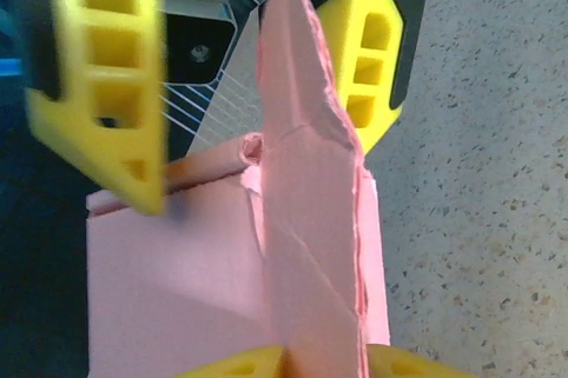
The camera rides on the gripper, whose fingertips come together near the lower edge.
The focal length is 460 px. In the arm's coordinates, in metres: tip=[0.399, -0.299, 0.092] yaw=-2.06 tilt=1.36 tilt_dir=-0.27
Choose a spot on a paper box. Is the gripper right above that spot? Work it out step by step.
Paper box: at (311, 272)
Where the gripper would land: (323, 369)
Gap right in the image ≈ 0.016 m (measured parallel to the ground, though from here the point appears left of the landing spot)
Gap up in the image ≈ 0.005 m
Image right, in the arm's axes = (cos(yaw), sin(yaw)) = (cos(-2.06), sin(-2.06)) = (-0.470, -0.883)
Image up, in the arm's axes = (-sin(yaw), cos(yaw)) = (0.883, -0.470)
Move = gap right × image right + gap up × image up = 0.016 × (-0.470, -0.883) + 0.005 × (0.883, -0.470) = (-0.003, -0.016) m
Goal = tip + move = (0.399, -0.299) + (-0.003, -0.016) = (0.396, -0.315) m
Distance to move = √((-0.003)² + (-0.016)²) = 0.016 m
Lined up (within 0.02 m)? 0.016 < 0.02, so yes
